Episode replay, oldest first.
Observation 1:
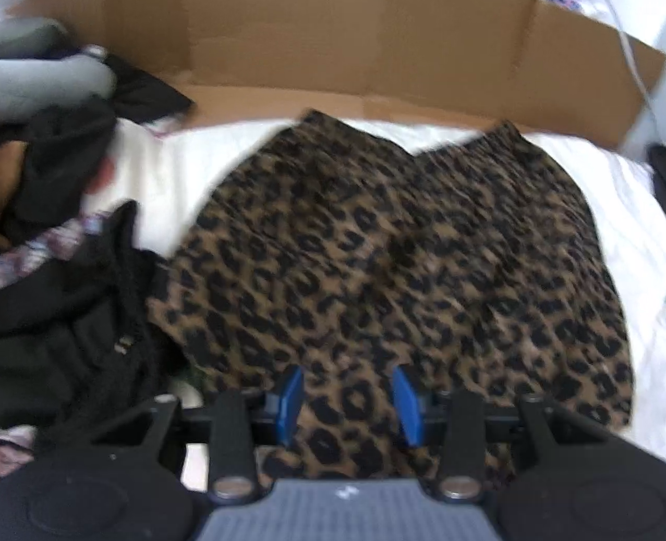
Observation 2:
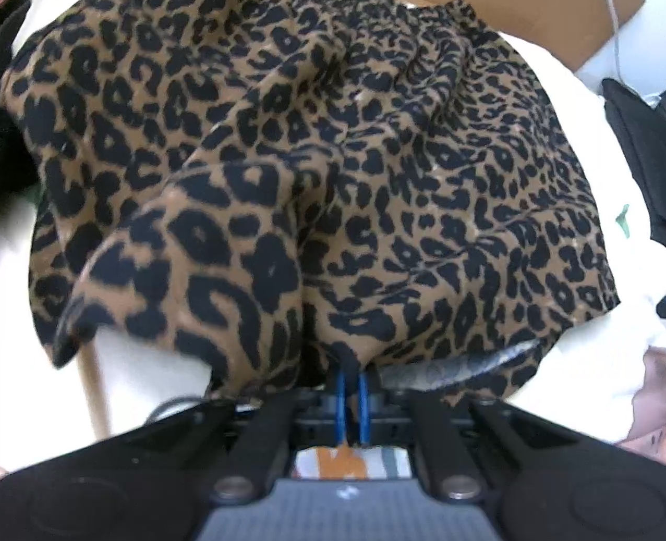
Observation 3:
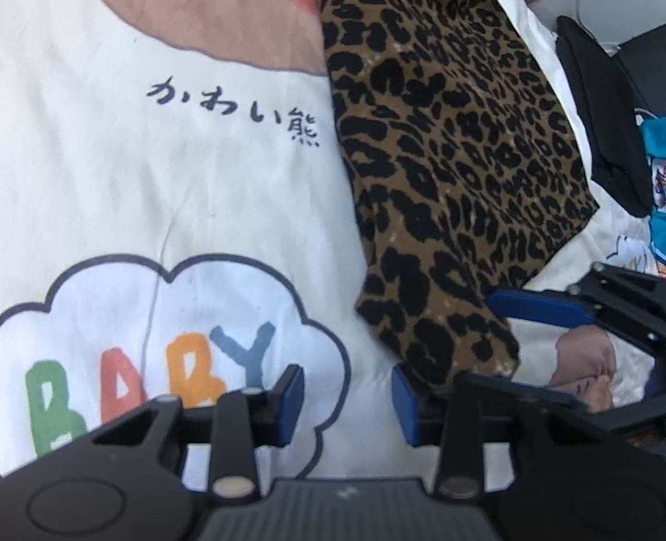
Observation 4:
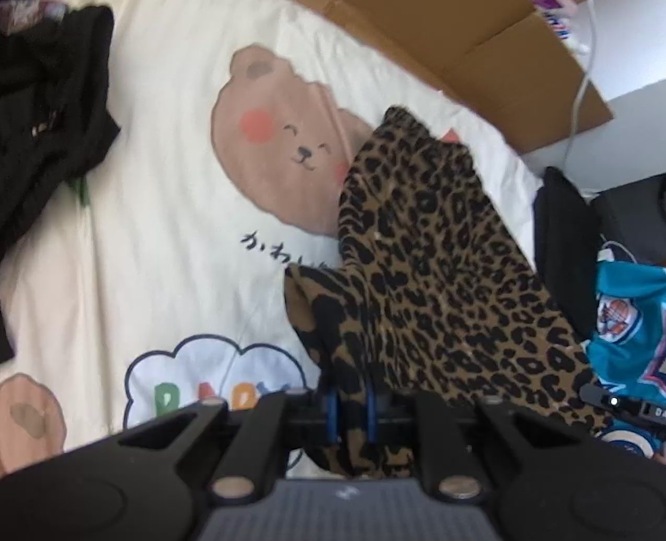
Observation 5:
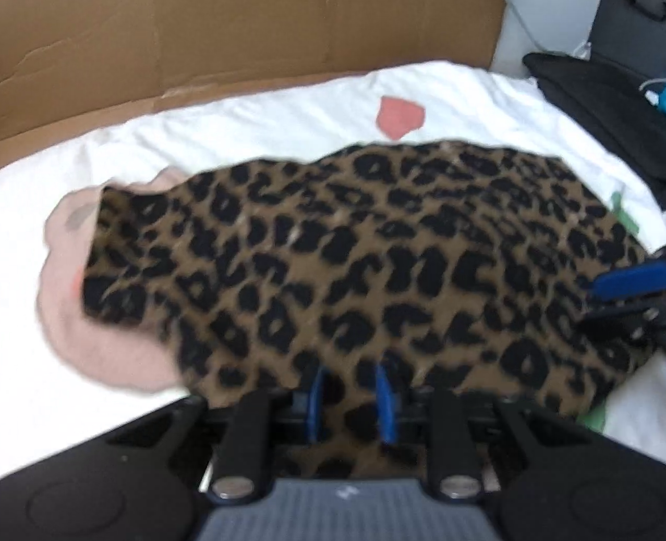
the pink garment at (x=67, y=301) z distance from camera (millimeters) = 202
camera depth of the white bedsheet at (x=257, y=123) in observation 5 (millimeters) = 349
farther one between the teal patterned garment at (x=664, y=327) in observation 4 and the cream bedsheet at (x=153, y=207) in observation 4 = teal patterned garment
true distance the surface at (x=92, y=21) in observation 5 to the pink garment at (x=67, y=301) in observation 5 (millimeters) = 362
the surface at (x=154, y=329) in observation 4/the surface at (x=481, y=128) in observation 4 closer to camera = surface at (x=154, y=329) in observation 4
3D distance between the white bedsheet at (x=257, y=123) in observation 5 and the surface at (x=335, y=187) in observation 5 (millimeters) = 171
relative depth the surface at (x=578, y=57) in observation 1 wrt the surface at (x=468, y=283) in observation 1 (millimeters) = 72
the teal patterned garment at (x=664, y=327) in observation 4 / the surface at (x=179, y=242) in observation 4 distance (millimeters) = 742
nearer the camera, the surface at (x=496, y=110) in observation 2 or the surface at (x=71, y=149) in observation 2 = surface at (x=71, y=149) in observation 2
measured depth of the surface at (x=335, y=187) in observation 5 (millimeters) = 226
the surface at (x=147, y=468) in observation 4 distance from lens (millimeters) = 60
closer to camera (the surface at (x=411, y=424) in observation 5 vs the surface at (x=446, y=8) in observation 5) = surface at (x=411, y=424) in observation 5
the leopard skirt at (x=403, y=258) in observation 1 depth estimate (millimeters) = 334
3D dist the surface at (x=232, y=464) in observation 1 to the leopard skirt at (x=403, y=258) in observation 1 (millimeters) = 284
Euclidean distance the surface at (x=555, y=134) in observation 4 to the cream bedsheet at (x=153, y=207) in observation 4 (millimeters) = 703
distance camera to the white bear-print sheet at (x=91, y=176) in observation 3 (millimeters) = 147
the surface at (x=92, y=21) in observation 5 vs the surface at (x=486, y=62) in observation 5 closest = surface at (x=92, y=21) in observation 5
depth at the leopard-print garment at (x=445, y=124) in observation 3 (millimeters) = 251
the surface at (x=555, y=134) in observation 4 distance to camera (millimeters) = 632
